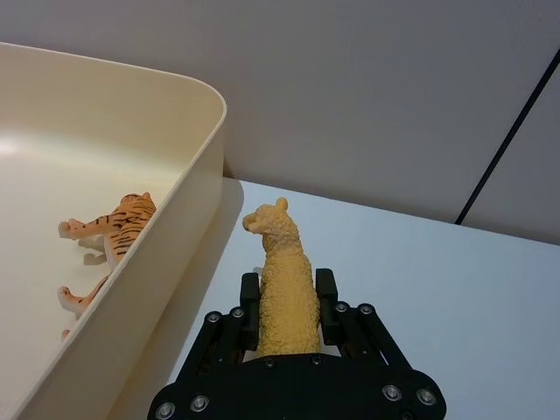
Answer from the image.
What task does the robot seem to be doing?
It seems to be moving toy animals into or out of a bin.

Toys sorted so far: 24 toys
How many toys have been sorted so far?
24 toys

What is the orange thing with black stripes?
A toy tiger

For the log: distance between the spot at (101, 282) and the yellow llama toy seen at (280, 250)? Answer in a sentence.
My estimate is 3.9 inches.

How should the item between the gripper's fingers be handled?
Hold it around its body with a gentle but firm grip so that it doesn't slip or get damaged.

